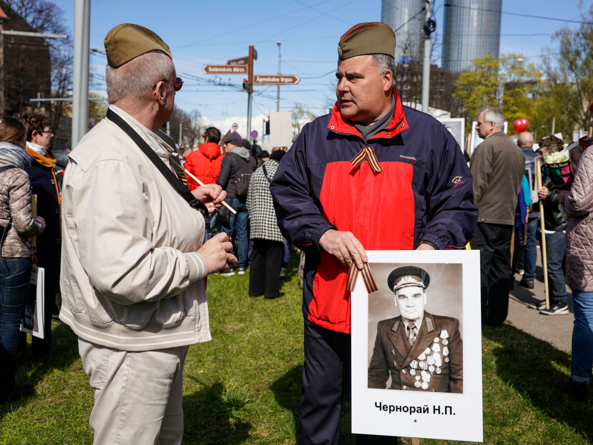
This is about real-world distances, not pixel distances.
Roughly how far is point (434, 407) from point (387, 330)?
345 millimetres

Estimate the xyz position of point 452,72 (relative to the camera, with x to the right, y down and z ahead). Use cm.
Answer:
(1521, -1463, 5006)

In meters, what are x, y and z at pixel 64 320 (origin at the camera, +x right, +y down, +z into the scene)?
(-0.98, 0.41, 2.22)

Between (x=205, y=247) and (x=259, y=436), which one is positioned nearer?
(x=205, y=247)

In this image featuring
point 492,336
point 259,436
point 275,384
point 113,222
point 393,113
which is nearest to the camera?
point 113,222

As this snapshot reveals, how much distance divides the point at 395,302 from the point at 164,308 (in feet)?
3.00

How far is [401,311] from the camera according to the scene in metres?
2.09

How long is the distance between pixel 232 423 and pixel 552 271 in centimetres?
470

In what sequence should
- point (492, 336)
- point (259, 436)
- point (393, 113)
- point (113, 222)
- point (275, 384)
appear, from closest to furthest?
point (113, 222)
point (393, 113)
point (259, 436)
point (275, 384)
point (492, 336)

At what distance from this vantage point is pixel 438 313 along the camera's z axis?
6.76 ft

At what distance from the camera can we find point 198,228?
211cm

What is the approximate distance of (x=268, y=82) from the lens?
19093mm

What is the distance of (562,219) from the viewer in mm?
6812

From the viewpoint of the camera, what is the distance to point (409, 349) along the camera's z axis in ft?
6.82

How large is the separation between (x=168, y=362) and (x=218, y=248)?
0.48 metres

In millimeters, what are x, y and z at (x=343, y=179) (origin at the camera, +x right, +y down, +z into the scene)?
(215, -193, 2337)

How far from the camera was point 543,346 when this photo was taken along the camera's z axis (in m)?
5.20

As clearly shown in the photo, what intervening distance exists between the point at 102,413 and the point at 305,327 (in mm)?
1029

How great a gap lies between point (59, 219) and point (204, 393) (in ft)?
6.74

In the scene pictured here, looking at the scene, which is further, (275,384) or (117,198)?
(275,384)

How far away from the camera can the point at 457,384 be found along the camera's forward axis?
6.63 ft

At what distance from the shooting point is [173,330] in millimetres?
2002

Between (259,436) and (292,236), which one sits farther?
(259,436)
